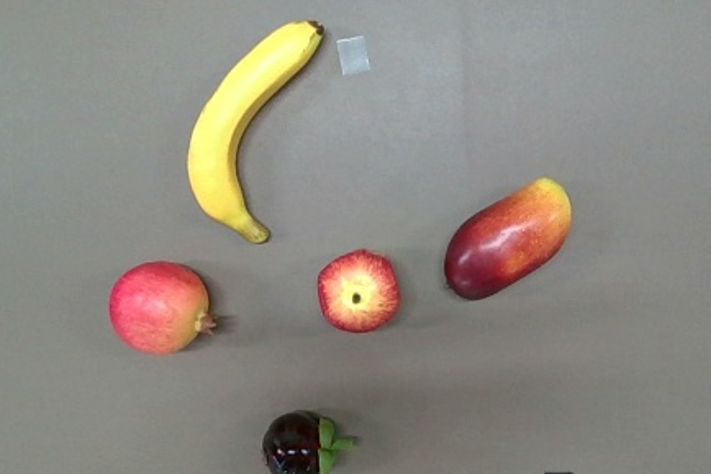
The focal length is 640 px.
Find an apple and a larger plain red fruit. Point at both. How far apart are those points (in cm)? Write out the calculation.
Apple: at (359, 299), depth ≈ 50.3 cm
Larger plain red fruit: at (159, 300), depth ≈ 50.6 cm
Gap in the image plane ≈ 16.0 cm
Depth gap = 50.6 - 50.3 = 0.3 cm
Distance = √(gap in the image plane² + depth gap²) = √(16.0² + 0.3²) = 16.0 cm
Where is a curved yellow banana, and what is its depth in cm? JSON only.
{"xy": [287, 50], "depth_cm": 51.3}
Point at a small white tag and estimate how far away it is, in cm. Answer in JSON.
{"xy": [353, 53], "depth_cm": 53.8}
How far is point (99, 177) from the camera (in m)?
0.558
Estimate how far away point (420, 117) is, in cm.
54.4
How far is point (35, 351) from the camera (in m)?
0.580
